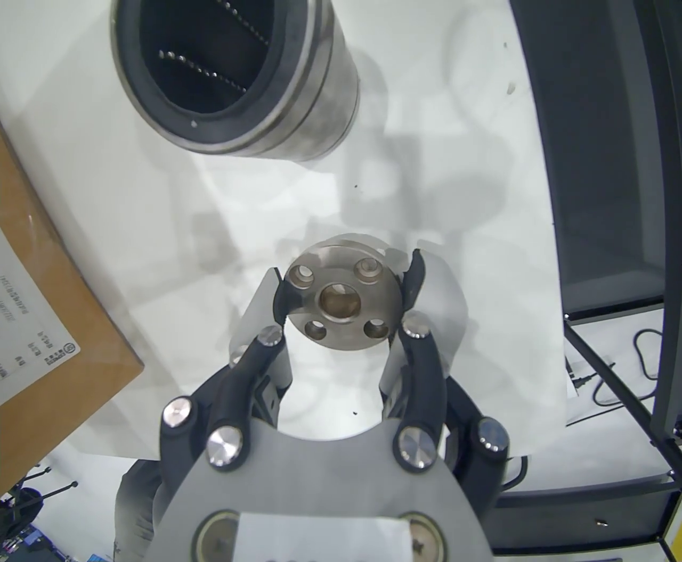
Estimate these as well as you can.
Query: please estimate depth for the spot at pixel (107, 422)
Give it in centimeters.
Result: 27.1 centimeters or so.
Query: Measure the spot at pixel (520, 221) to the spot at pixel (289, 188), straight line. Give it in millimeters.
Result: Around 110 millimeters, point to point.
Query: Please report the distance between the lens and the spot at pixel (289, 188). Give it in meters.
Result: The depth is 0.131 meters.
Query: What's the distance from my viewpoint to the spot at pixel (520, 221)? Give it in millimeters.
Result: Looks like 108 millimeters.
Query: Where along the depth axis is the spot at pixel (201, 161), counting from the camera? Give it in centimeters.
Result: About 13.7 centimeters from the camera.
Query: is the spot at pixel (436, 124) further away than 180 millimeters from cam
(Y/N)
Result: N
